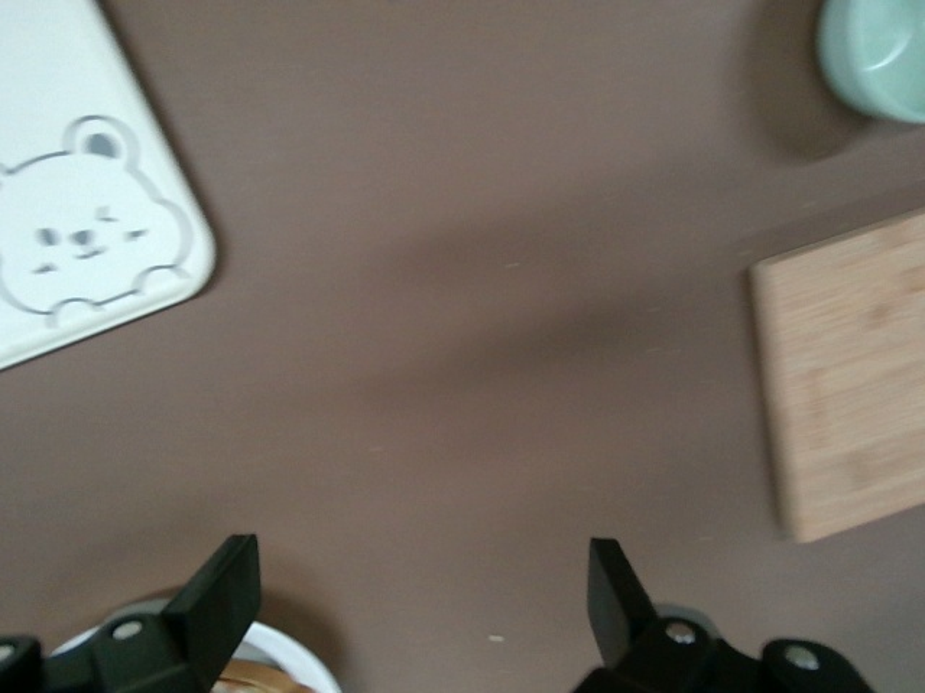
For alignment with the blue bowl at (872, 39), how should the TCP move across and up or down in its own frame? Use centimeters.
Right by 26.8cm and up by 23.1cm

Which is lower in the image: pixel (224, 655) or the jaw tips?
Pixel (224, 655)

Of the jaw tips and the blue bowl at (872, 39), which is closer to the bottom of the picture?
The jaw tips

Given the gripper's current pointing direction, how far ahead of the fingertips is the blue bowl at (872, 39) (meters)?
0.211m

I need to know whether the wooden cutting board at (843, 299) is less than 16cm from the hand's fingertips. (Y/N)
N

